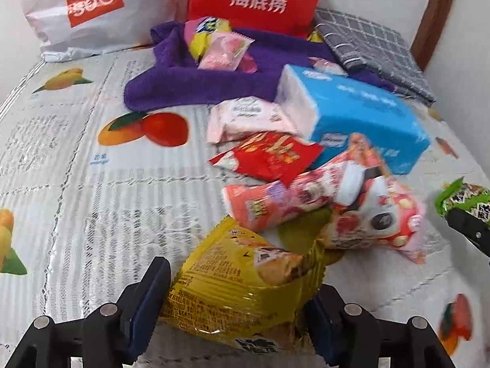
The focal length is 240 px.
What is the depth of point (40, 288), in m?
0.104
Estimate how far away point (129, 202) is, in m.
0.152
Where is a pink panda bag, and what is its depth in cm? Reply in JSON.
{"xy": [372, 217], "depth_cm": 13.1}
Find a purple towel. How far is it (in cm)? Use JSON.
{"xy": [190, 82], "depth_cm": 20.7}
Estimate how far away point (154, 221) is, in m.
0.147
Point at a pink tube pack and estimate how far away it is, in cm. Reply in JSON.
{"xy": [274, 198], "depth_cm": 14.8}
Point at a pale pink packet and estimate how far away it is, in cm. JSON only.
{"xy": [246, 114], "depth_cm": 19.2}
